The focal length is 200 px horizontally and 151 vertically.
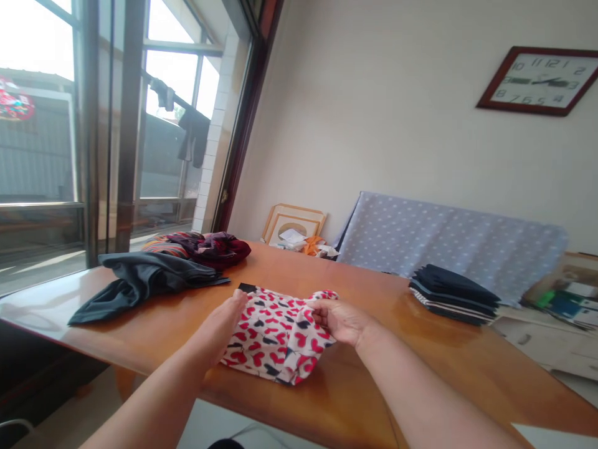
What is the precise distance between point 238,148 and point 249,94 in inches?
16.50

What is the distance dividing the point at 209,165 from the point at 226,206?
426 mm

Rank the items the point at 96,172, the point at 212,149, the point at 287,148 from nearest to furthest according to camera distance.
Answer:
1. the point at 96,172
2. the point at 212,149
3. the point at 287,148

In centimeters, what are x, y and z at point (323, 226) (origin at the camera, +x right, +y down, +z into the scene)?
(20.1, 3.2, 176.1)

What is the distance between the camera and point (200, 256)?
60.5cm

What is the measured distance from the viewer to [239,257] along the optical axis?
2.397ft

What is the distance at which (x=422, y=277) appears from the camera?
77.6 centimetres

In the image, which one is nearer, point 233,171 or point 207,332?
point 207,332

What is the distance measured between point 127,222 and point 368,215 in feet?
4.68

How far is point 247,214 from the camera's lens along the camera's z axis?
5.740ft

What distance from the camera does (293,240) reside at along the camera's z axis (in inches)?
64.12

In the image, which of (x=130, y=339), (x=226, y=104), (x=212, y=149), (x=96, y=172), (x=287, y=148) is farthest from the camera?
(x=287, y=148)

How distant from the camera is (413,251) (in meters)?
1.60

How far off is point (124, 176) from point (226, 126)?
0.95m

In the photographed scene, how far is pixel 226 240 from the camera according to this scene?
721 mm

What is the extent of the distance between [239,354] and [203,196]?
5.119ft

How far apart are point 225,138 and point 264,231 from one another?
101.2cm

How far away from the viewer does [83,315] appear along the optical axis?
328 mm

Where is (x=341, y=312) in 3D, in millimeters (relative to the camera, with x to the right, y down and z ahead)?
(71, 200, 342)

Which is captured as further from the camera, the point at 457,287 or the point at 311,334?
the point at 457,287

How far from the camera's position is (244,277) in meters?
0.66

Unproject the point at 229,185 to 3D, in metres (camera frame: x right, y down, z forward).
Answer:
(-0.538, -0.397, 1.489)
